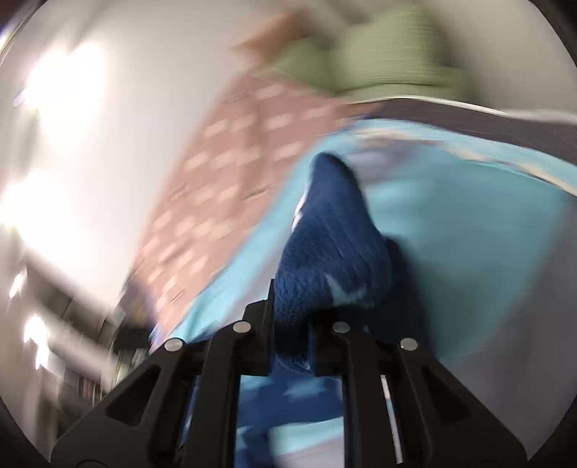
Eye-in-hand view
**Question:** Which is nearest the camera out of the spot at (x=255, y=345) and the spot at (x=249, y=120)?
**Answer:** spot at (x=255, y=345)

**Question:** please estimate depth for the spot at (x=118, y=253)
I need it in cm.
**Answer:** 126.9

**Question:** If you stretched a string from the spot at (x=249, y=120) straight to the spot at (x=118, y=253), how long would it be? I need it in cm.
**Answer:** 131.3

